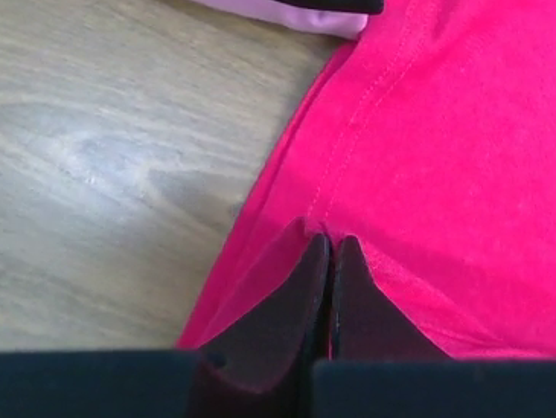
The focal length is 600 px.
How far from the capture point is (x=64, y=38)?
0.193 metres

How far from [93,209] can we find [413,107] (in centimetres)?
11.1

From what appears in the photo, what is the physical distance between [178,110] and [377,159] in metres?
0.068

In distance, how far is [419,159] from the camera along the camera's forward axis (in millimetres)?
208

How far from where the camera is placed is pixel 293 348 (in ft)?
0.267

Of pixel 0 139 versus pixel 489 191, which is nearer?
pixel 0 139

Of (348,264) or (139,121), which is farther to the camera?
(139,121)

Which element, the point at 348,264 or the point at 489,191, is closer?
the point at 348,264

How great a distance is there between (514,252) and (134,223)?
0.439ft

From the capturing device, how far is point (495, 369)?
1.25 inches

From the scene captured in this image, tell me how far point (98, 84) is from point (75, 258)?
5.4 cm

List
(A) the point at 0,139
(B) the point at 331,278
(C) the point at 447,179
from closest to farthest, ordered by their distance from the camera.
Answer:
(B) the point at 331,278 < (A) the point at 0,139 < (C) the point at 447,179

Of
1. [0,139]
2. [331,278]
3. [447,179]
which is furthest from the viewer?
[447,179]

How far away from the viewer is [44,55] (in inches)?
7.55

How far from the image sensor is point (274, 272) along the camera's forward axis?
196 mm

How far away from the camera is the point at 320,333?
92mm

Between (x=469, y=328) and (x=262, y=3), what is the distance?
0.434ft

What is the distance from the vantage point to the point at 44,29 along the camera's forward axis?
192 millimetres

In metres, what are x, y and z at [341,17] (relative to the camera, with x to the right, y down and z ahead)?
(0.020, -0.060, 0.184)

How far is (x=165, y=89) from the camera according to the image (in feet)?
0.648

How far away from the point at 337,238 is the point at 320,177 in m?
0.021

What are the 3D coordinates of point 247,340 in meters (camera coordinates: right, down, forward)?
(-0.004, 0.018, 0.085)

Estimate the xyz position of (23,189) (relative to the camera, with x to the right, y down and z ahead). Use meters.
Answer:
(-0.076, -0.006, 0.190)
